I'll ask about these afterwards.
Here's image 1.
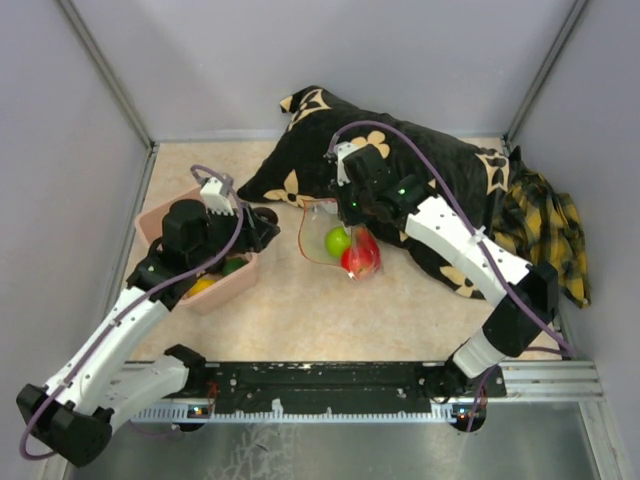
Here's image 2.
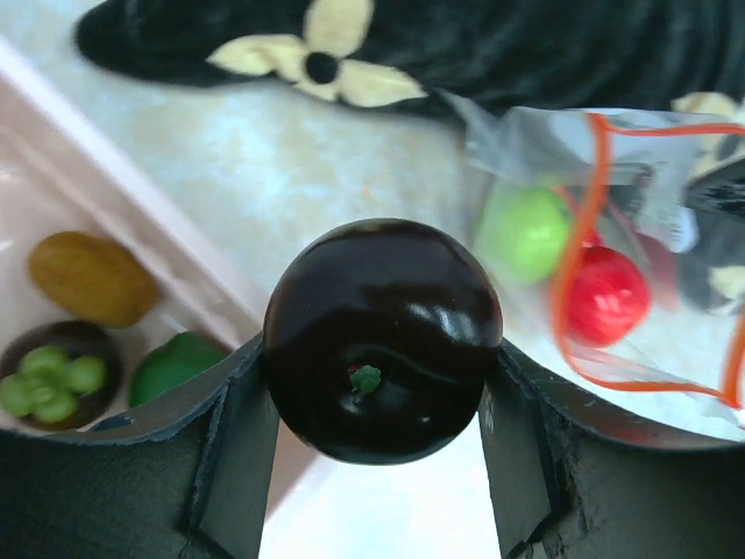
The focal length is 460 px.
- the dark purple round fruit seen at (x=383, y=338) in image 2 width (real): 5.7 cm.
